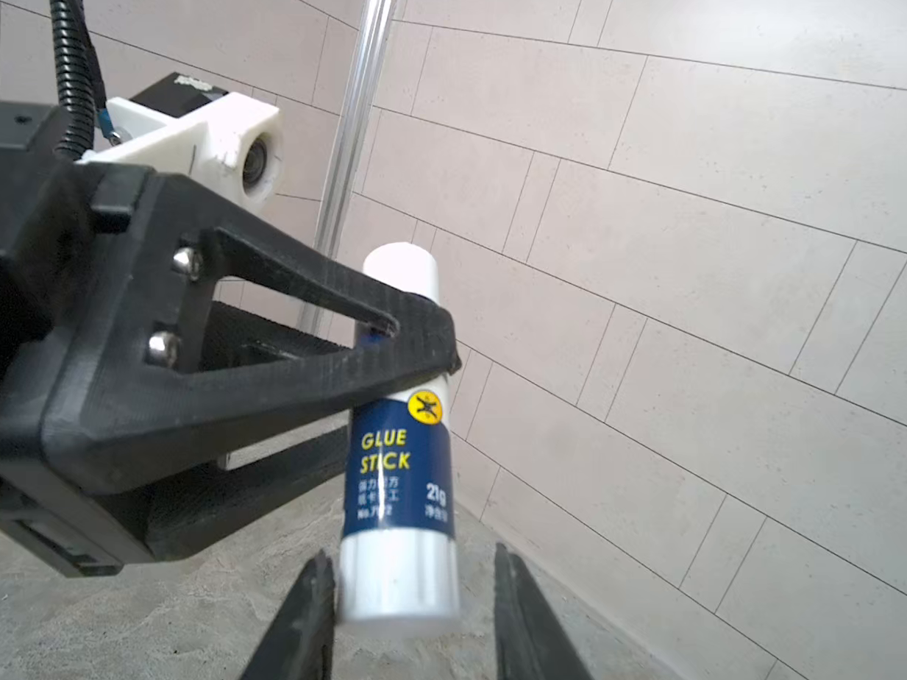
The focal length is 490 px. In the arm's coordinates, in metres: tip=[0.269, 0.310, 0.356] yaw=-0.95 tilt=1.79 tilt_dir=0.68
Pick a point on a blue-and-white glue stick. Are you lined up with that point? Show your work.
Blue-and-white glue stick: at (402, 460)
Where the gripper would land if it went straight down: (405, 588)
Gap right in the image ≈ -0.004 m
Gap up in the image ≈ 0.018 m
Image right, in the arm's axes = (cos(yaw), sin(yaw)) = (cos(-0.95), sin(-0.95)) = (0.582, -0.813)
Image up, in the arm's axes = (-sin(yaw), cos(yaw)) = (0.813, 0.582)
Move = gap right × image right + gap up × image up = -0.004 × (0.582, -0.813) + 0.018 × (0.813, 0.582) = (0.012, 0.014) m
Goal = tip + move = (0.269, 0.310) + (0.012, 0.014) = (0.281, 0.324) m
Length of the move = √(0.012² + 0.014²) = 0.018 m
Lined up (within 0.02 m)? 0.018 < 0.02, so yes
